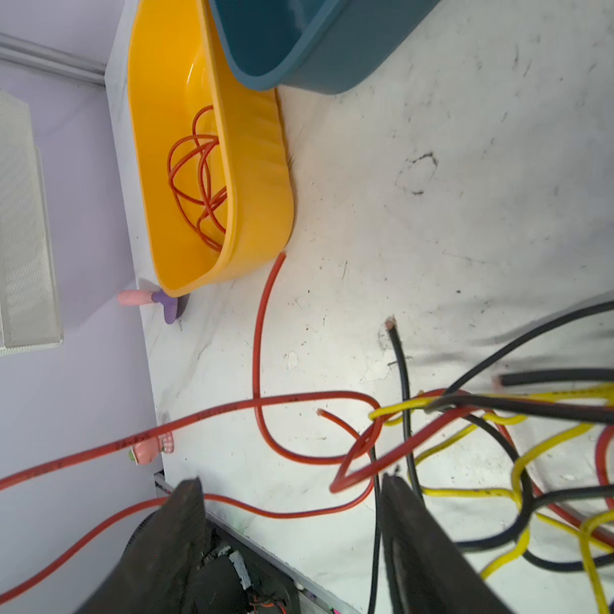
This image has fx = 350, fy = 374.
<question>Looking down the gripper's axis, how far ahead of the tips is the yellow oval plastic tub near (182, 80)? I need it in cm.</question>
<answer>36.3</answer>
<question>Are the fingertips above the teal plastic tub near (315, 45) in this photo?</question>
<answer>no</answer>
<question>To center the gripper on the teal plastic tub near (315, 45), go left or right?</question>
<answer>right</answer>
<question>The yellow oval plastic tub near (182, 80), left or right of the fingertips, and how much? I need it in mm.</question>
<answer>left 106</answer>
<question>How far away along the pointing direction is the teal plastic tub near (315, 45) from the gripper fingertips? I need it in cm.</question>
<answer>12.8</answer>
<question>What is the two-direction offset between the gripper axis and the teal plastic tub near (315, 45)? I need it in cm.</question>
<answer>right 1.5 and up 11.3</answer>
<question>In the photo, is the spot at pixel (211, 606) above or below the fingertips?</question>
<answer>below</answer>
